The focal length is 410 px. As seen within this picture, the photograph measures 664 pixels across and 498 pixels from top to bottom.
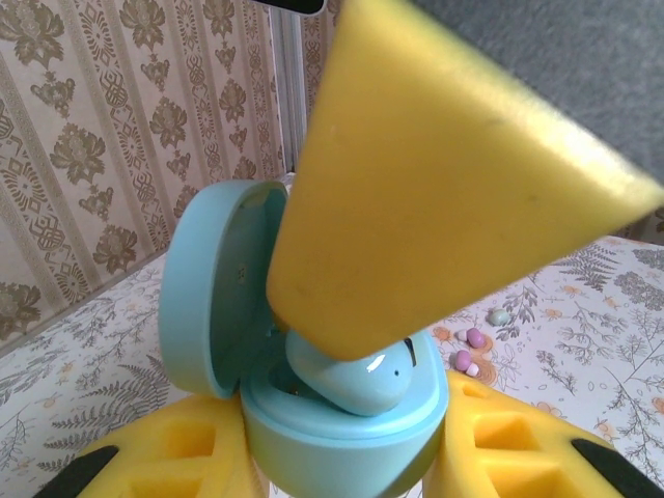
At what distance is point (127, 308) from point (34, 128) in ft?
0.736

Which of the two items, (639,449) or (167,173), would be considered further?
(167,173)

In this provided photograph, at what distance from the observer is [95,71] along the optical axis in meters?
0.481

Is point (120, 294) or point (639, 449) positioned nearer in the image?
point (639, 449)

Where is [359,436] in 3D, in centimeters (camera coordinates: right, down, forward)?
(0.4, 2.8, 6.0)

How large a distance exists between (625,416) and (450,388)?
14.81 inches

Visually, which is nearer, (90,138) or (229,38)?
(90,138)

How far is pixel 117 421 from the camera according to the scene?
0.358m

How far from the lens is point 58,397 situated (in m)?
0.381

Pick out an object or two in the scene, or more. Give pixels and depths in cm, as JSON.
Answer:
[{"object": "pale cyan earbud", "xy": [353, 376], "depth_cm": 5.9}, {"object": "open pale cyan charging case", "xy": [342, 425], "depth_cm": 6.1}]

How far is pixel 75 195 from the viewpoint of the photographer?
0.494m

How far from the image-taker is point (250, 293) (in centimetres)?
9.1

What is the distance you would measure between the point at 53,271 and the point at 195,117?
0.300 meters

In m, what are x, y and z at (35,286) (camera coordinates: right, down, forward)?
(-0.358, 0.045, 0.478)

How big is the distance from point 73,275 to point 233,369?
0.543m

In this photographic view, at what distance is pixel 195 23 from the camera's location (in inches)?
23.16

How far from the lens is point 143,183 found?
57.6 cm

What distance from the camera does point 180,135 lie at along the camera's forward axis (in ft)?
2.009
